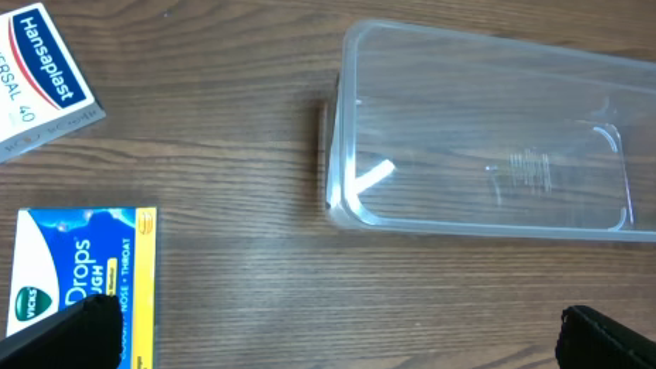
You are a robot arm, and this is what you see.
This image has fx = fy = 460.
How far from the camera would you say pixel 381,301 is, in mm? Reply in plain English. Looking through the camera, pixel 381,301 is about 353 millimeters away.
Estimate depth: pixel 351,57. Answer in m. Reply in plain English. The camera sees pixel 351,57 at a depth of 0.277 meters.
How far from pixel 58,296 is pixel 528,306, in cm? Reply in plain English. The straight-line distance between pixel 528,306 and pixel 58,296 is 34.3 centimeters.
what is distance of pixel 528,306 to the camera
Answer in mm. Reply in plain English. Pixel 528,306 appears at a camera distance of 380 millimeters.
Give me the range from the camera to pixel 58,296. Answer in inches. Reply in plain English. In camera coordinates, pixel 58,296 has a depth of 11.0 inches.
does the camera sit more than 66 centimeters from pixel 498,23 nope
